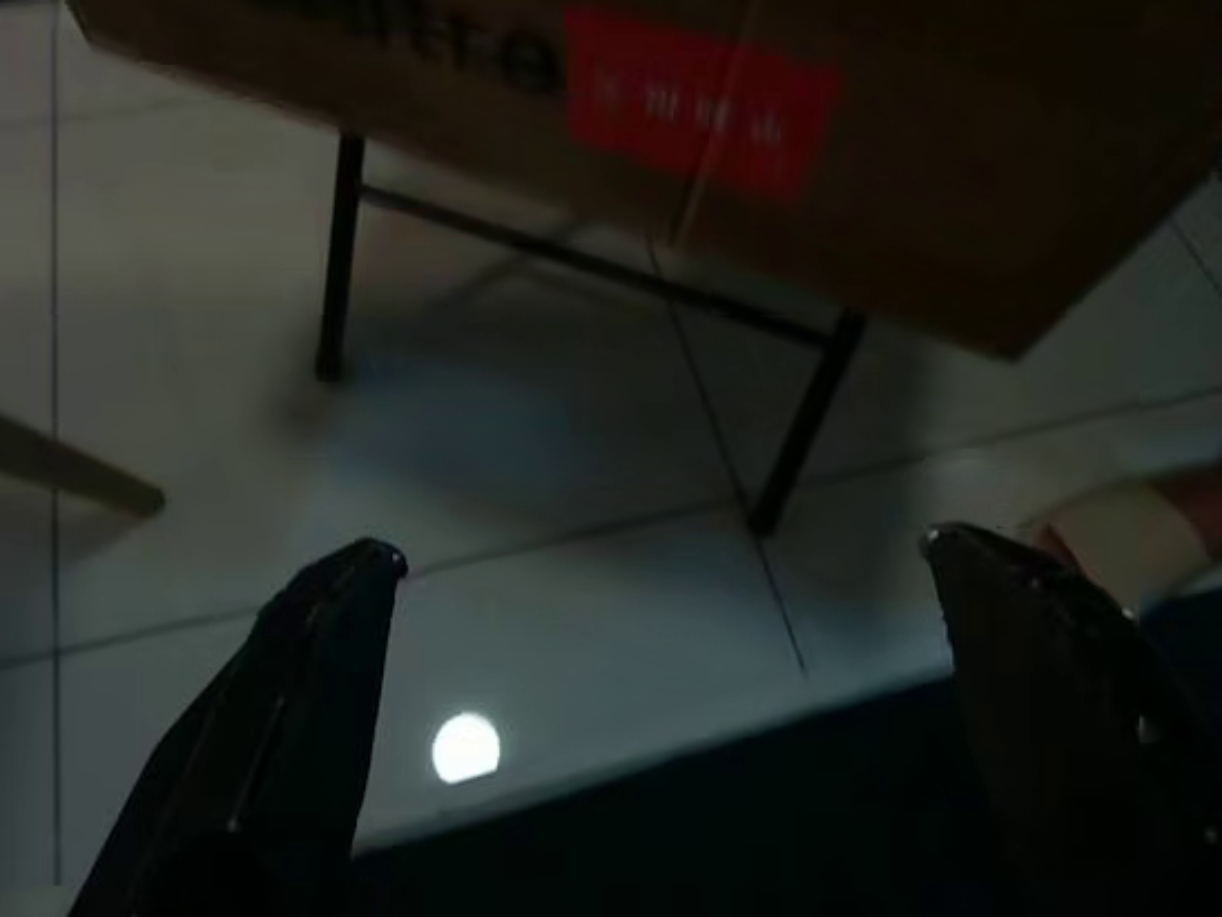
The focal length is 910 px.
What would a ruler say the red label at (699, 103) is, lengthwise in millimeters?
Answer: 102 mm
